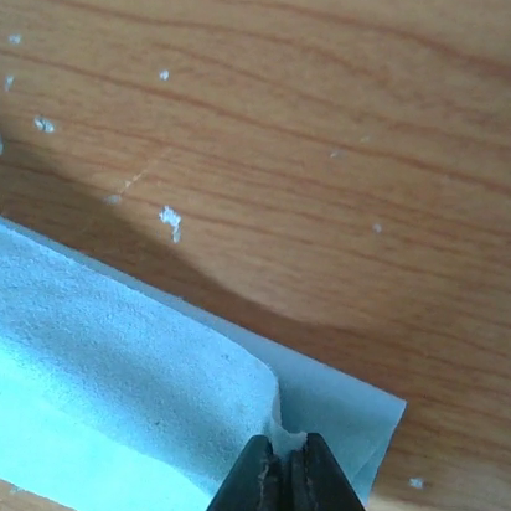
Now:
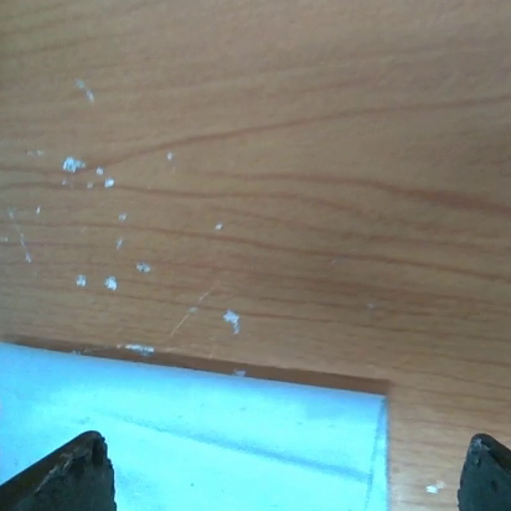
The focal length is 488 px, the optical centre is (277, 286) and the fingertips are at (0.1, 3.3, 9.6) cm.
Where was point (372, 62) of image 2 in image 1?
out of view
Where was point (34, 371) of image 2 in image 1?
out of view
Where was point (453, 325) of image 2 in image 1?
[492, 273]
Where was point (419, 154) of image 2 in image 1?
out of view
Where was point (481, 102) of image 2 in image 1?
out of view
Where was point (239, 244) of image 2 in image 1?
[193, 108]
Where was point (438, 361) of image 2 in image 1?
[461, 321]
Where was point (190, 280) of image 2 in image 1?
[113, 155]
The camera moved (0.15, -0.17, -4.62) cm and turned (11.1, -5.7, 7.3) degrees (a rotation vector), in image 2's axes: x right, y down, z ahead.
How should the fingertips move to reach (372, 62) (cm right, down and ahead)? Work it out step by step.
Same point in image 1: out of view, so can't triangulate
Depth by eye ≈ 13.5 cm
Right of the camera = (x - centre x) * depth / focal length = (372 - 277) * 13.5 / 488 = 2.6 cm
Down from the camera = (y - centre y) * depth / focal length = (62 - 286) * 13.5 / 488 = -6.2 cm
Offset = (right, down, depth) - fingertips = (2.6, -6.2, 13.5) - (0.1, 3.3, 9.6) = (2.5, -9.5, 3.9) cm
Is that point where the fingertips would close? no
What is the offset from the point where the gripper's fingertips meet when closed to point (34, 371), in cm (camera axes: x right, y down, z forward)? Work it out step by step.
Same point in image 1: out of view, so can't triangulate
Depth by eye ≈ 17.3 cm
Right of the camera = (x - centre x) * depth / focal length = (34 - 277) * 17.3 / 488 = -8.6 cm
Down from the camera = (y - centre y) * depth / focal length = (371 - 286) * 17.3 / 488 = 3.0 cm
Offset = (right, down, depth) - fingertips = (-8.6, 3.0, 17.3) - (0.1, 3.3, 9.6) = (-8.7, -0.3, 7.7) cm
Is that point where the fingertips would close? no
